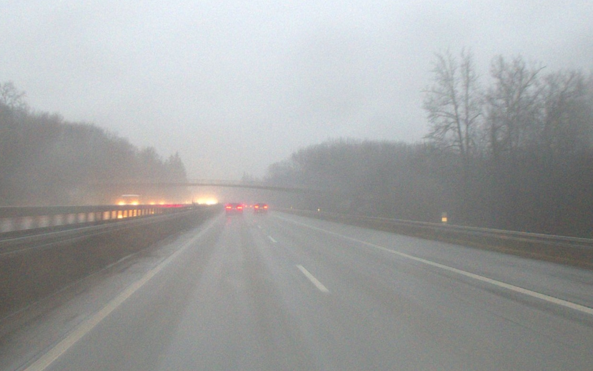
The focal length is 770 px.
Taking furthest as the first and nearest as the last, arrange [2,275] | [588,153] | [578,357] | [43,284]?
[588,153]
[43,284]
[2,275]
[578,357]

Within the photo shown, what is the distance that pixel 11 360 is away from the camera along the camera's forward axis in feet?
23.9

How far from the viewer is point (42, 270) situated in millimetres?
11343

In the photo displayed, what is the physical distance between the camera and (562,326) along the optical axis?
33.3ft

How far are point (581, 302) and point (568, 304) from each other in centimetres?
21

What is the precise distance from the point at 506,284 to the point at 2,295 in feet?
32.7

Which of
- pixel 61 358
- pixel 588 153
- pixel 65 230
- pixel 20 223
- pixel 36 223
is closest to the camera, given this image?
pixel 61 358

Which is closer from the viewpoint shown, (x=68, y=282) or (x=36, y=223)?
(x=68, y=282)

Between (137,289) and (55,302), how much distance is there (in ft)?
8.52

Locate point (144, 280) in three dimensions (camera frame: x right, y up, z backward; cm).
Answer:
(-299, -178, -1497)

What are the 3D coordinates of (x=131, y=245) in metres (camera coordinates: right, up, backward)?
(-4.65, -1.62, -21.42)

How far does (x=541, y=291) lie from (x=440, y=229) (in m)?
23.1

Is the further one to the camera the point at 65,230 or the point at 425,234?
the point at 425,234

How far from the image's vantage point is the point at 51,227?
16.9 meters

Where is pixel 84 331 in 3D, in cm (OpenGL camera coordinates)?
(-250, -164, -893)

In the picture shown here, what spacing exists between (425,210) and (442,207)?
78 centimetres

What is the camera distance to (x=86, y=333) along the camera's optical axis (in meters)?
8.84

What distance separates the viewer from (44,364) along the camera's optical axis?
7120 mm

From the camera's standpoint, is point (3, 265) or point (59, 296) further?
point (59, 296)

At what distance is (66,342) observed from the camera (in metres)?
8.10

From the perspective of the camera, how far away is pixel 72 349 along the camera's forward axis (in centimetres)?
787

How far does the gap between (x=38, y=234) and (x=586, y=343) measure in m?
10.9

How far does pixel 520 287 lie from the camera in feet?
48.9
